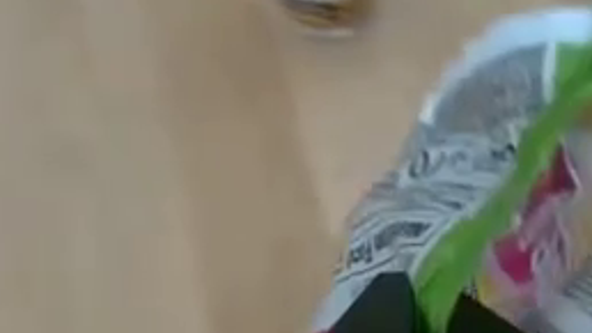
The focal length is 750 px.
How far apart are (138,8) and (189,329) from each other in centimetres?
13.3

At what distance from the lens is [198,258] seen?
0.262 m

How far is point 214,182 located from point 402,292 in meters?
0.182

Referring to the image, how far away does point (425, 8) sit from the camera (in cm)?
28.8

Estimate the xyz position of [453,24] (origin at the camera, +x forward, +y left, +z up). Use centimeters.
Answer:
(28.4, -6.1, 5.5)

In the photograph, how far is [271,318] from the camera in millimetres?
251

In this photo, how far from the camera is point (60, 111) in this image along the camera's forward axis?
0.291 metres

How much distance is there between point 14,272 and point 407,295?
21.0 cm

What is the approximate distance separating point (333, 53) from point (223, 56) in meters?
0.043

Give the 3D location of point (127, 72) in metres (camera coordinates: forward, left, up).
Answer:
(0.294, 0.065, 0.037)

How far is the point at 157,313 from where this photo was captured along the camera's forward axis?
0.257m

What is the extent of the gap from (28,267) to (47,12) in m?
0.107

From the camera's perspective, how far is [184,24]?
299 mm

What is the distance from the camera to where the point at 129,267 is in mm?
264

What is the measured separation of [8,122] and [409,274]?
230 mm

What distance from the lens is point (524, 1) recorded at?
0.284 m

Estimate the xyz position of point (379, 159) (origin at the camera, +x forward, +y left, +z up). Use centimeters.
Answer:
(26.7, -3.0, 0.2)

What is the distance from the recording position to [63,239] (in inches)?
10.69
